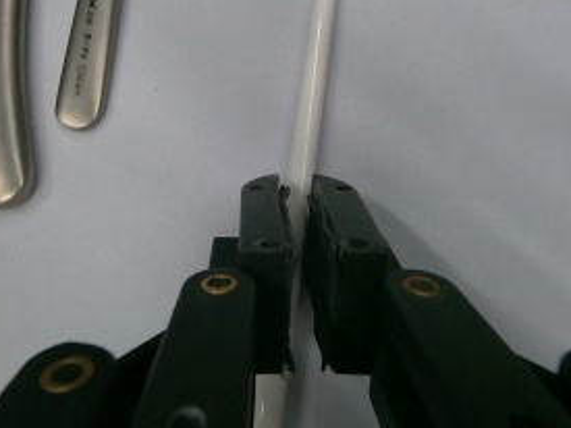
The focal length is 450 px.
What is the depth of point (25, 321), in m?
0.110
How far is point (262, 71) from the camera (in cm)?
12.4
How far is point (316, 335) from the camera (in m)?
0.080
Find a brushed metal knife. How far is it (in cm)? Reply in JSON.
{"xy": [86, 79], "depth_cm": 12.5}
